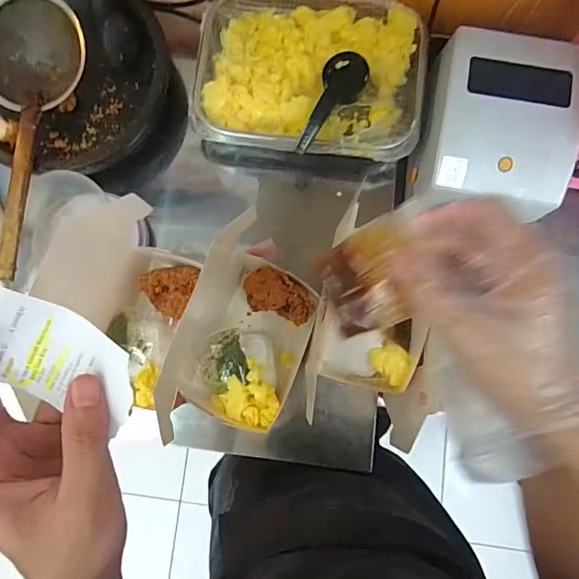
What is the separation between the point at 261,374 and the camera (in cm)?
53.1

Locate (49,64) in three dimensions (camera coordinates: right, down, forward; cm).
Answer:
(-34.2, -32.0, 59.4)

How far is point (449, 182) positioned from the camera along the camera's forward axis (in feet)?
1.82

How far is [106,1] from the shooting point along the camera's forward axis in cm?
55.6

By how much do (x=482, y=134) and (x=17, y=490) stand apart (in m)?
0.58

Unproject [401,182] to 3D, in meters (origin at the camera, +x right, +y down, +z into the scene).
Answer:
(0.175, -0.169, 0.683)

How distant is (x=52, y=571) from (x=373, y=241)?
0.25m

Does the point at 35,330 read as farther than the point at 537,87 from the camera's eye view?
No

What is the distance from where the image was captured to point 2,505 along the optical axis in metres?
0.20

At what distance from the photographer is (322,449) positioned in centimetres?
57.9

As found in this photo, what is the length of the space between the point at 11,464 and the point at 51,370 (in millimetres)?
49

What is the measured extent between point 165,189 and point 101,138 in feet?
0.36

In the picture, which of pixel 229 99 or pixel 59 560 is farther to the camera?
pixel 229 99

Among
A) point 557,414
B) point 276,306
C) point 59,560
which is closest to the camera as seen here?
point 59,560

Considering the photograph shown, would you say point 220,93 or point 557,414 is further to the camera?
point 220,93

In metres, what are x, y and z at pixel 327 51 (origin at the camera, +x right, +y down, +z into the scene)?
(0.050, -0.319, 0.574)

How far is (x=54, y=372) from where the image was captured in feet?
0.76

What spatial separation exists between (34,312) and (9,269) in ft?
1.19

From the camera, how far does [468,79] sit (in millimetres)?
540

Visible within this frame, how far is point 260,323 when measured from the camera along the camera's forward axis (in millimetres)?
587

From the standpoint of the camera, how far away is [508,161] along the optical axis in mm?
541

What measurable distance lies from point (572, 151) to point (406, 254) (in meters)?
0.41

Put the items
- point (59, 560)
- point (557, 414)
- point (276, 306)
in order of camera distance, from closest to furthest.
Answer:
1. point (59, 560)
2. point (557, 414)
3. point (276, 306)
